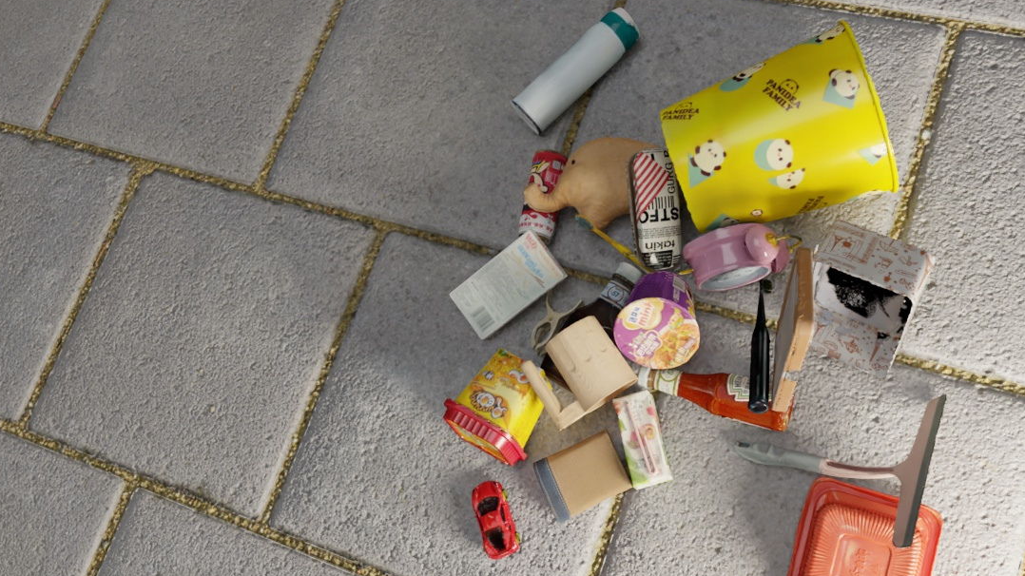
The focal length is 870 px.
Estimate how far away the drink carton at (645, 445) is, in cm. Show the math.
Edges: (631, 393), (653, 485)
Physical size ~ 12.7 cm
Apparent size = sqrt((653 - 631)**2 + (485 - 393)**2) = 95 px
Depth = focal length * physical size / apparent size = 870 * 12.7 / 95 = 116.3 cm
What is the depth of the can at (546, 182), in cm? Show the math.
Edges: (555, 151), (536, 234)
Physical size ~ 12.7 cm
Apparent size = sqrt((555 - 536)**2 + (234 - 151)**2) = 85 px
Depth = focal length * physical size / apparent size = 870 * 12.7 / 85 = 130.0 cm
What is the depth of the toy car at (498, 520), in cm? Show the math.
Edges: (485, 481), (504, 557)
Physical size ~ 10.7 cm
Apparent size = sqrt((504 - 485)**2 + (557 - 481)**2) = 78 px
Depth = focal length * physical size / apparent size = 870 * 10.7 / 78 = 119.3 cm
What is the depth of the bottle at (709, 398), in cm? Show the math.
Edges: (636, 371), (791, 412)
Physical size ~ 21.1 cm
Apparent size = sqrt((791 - 636)**2 + (412 - 371)**2) = 160 px
Depth = focal length * physical size / apparent size = 870 * 21.1 / 160 = 114.7 cm
